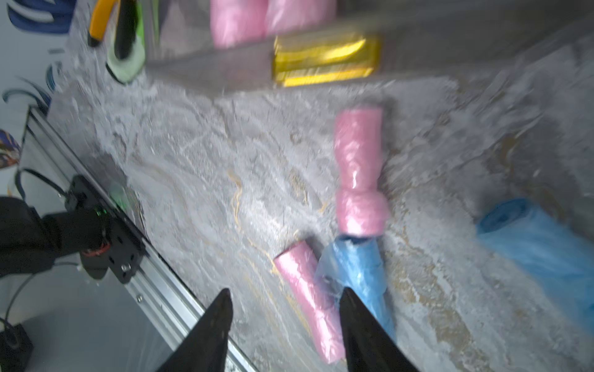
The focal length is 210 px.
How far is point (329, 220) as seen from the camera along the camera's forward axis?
22.3 cm

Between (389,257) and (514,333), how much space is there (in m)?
0.105

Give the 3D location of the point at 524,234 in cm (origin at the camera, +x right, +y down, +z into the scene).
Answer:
(15.9, 3.3, 13.9)

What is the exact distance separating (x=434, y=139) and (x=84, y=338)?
0.644 meters

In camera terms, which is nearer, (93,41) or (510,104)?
(510,104)

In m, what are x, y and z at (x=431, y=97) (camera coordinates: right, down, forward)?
(0.129, -0.071, 0.187)

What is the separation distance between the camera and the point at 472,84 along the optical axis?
6.91 inches

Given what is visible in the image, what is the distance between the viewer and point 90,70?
35.8 centimetres

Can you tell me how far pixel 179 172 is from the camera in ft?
0.969

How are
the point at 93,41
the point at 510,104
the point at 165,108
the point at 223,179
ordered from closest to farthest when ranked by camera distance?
the point at 510,104 → the point at 223,179 → the point at 165,108 → the point at 93,41

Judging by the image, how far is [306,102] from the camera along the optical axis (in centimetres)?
22.7

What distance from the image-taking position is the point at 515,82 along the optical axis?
0.166 metres

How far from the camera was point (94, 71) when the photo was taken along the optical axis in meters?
0.355

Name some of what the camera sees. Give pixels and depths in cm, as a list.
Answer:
- pink roll [308,296]: 20.3 cm
- blue roll [356,270]: 17.8 cm

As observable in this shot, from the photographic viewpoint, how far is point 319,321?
19.9cm

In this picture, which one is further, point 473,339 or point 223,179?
point 223,179

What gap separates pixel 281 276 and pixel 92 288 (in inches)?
14.79

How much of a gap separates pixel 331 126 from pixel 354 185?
0.225 ft
